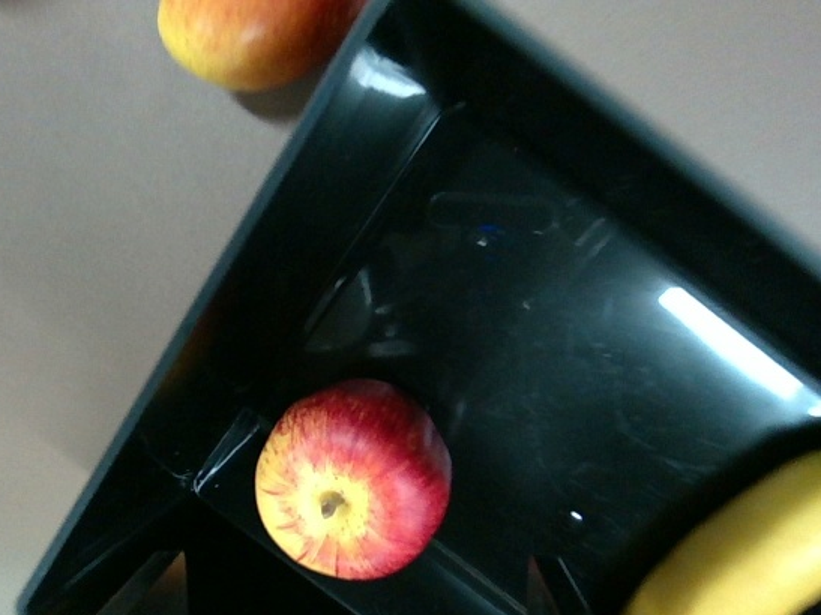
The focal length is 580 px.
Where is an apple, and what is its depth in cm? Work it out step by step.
Location: (353, 477)
Opposite edges: (299, 563), (408, 400)
Span in pixels = √((408 − 299)² + (563 − 400)²) = 196 px
Physical span ≈ 7.2 cm
Depth = focal length × physical span / span in pixels = 580 × 7.2 / 196 = 21.3 cm
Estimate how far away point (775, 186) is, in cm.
21.0
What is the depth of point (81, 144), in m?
0.258
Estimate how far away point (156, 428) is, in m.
0.187
